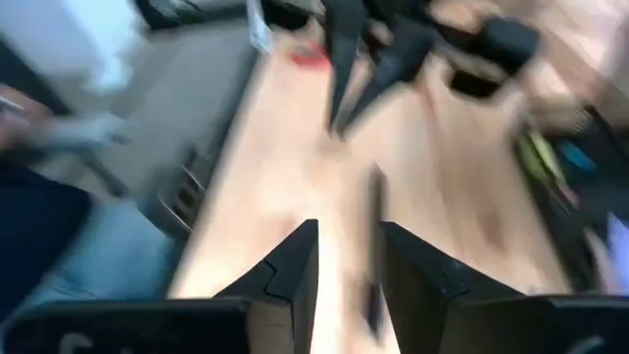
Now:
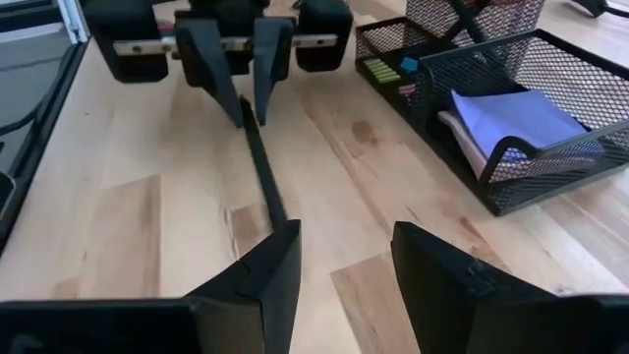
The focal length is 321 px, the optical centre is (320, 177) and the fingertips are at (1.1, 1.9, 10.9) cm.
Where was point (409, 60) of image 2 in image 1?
[578, 152]
